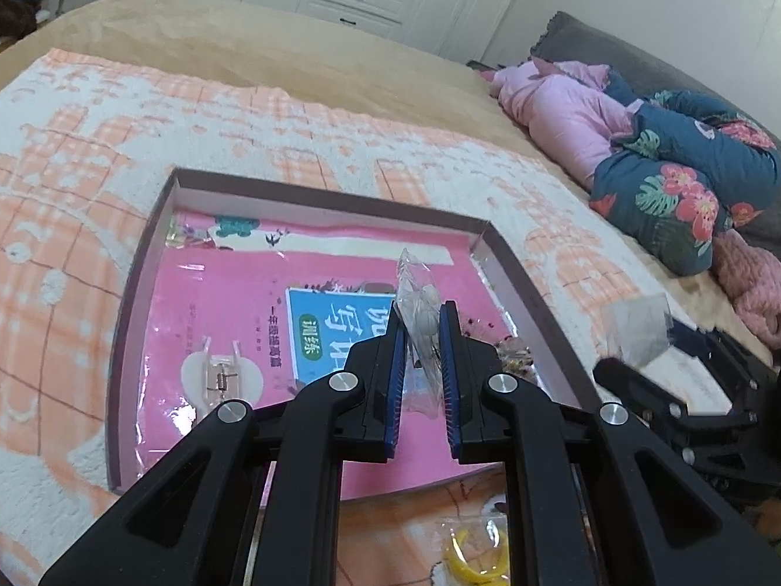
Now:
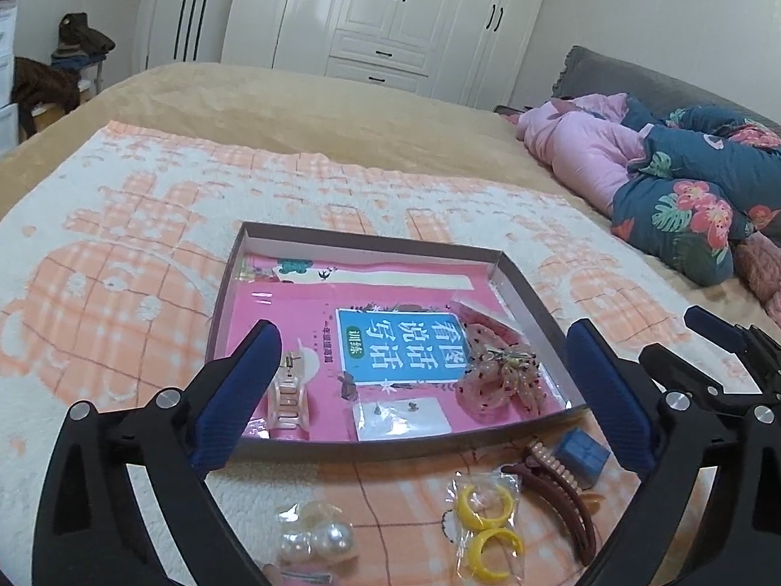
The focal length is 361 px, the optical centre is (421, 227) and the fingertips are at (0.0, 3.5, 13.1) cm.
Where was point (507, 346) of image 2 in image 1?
[500, 341]
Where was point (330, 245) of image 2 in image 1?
[282, 200]
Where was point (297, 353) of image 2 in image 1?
[231, 354]
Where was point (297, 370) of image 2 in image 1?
[233, 379]
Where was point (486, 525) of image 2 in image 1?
[484, 578]
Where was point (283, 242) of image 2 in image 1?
[223, 195]
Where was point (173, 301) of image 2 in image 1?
[80, 276]
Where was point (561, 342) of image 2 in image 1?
[558, 336]
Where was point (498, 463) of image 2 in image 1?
[489, 494]
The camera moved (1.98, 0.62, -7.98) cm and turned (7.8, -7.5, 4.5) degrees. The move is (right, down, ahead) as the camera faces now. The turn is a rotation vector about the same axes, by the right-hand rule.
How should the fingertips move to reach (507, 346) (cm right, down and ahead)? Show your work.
Same point in image 1: (500, 341)
Lens distortion: small
Corrected for the turn = (500, 341) rotated by (-7.8, 7.5, -4.5) degrees = (569, 395)
Disparity in x = 569 - 507 = 62 px
Pixels from centre = 569 - 421 = 148 px
Depth = (focal length · move right - pixels from centre · move ahead) / disparity = (361 · 1.98 - 148 · (-7.98)) / 62 = (714.78 - (-1181.04)) / 62 = 1895.82 / 62 = 30.6 cm
Right of the camera ≈ 7.7 cm
Down from the camera ≈ 10.7 cm
Offset = (right, down, depth) - fingertips = (7.7, 10.7, 30.6) - (0.0, 3.5, 13.1) = (7.7, 7.2, 17.5) cm
Between the fingers? no
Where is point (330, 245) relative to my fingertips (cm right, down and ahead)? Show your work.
Same point in image 1: (282, 200)
Lens distortion: small
Corrected for the turn = (282, 200) rotated by (-7.8, 7.5, -4.5) degrees = (334, 258)
Disparity in y = 258 - 245 = 13 px
Pixels from centre = 258 - 227 = 31 px
Depth = (focal length · move down - pixels from centre · move ahead) / disparity = (361 · 0.62 - 31 · (-7.98)) / 13 = (223.82 - (-247.38)) / 13 = 471.2 / 13 = 36.2 cm
Right of the camera ≈ -9.3 cm
Down from the camera ≈ 1.8 cm
Offset = (right, down, depth) - fingertips = (-9.3, 1.8, 36.2) - (0.0, 3.5, 13.1) = (-9.3, -1.7, 23.1) cm
Between the fingers? no
